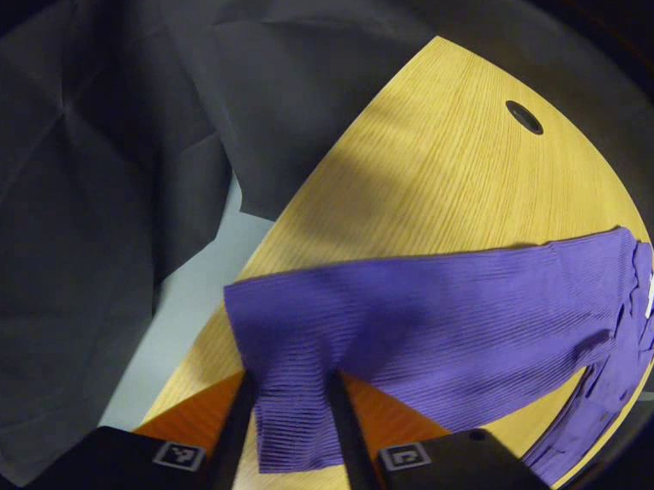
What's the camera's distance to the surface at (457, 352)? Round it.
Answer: roughly 13 centimeters
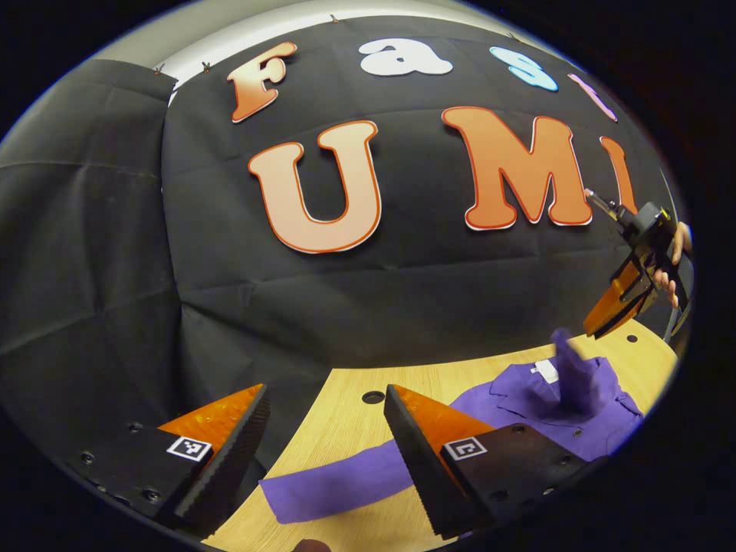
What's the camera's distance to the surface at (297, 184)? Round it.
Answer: roughly 55 centimeters
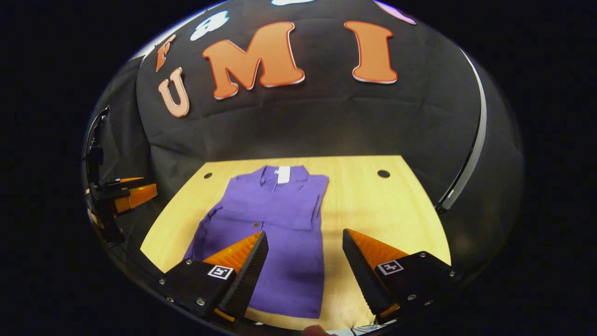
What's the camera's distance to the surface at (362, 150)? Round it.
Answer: roughly 61 centimeters
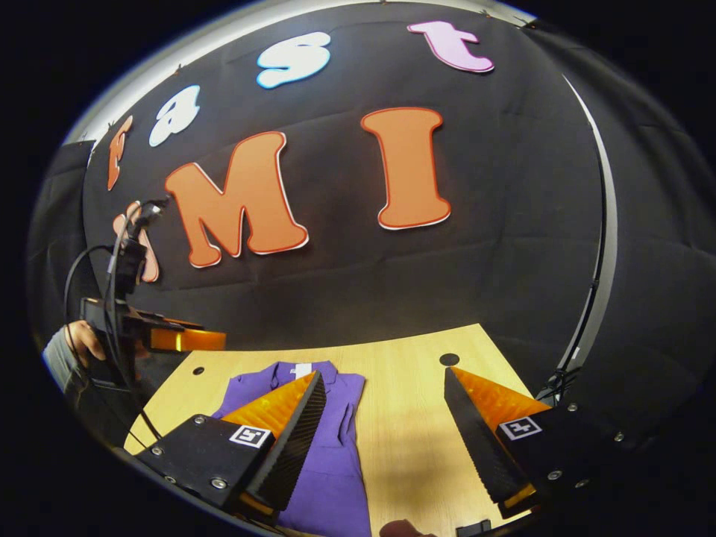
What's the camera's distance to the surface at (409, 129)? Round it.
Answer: roughly 39 centimeters
